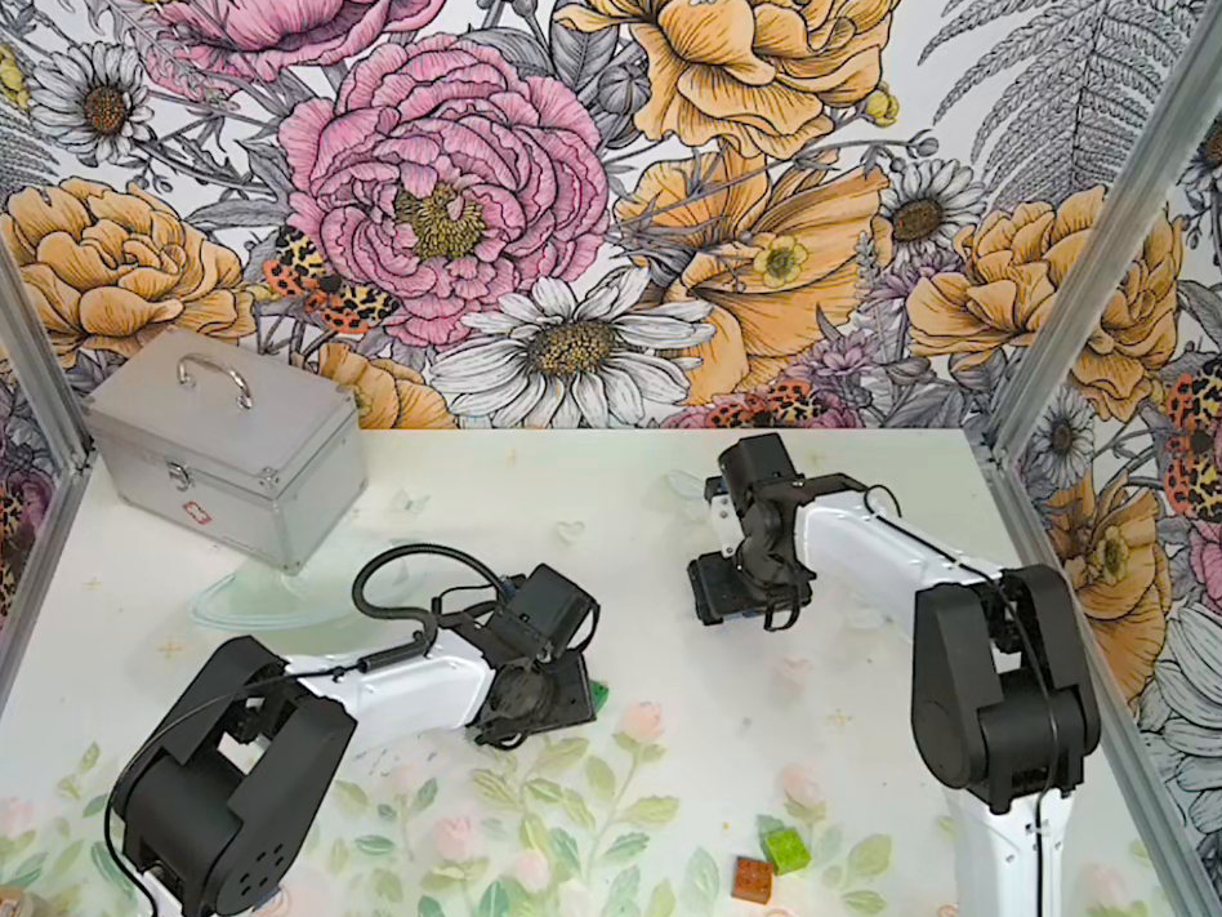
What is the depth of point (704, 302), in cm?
112.3
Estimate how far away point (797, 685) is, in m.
1.015
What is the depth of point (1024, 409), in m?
1.221
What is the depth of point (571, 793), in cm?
93.6
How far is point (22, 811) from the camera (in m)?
0.927
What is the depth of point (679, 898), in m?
0.878
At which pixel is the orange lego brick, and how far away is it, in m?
(752, 881), 0.867 m
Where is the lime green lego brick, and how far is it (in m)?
(786, 849), 0.889 m
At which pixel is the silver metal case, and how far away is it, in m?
(250, 445), 1.032 m
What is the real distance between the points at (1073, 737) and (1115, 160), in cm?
69.2
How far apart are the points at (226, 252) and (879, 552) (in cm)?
75.0
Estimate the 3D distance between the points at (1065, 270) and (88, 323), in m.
1.119
